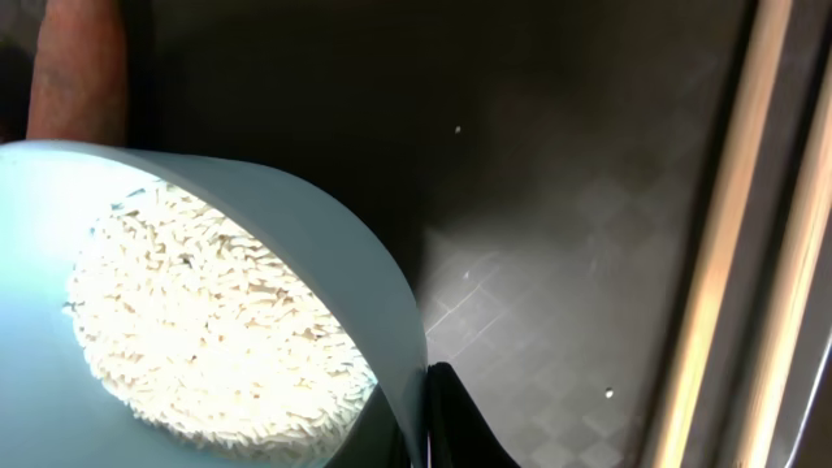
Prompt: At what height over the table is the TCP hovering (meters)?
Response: The drop is 0.042m.

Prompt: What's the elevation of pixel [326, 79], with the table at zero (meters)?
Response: It's 0.000m up.

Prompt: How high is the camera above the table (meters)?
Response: It's 0.120m up.

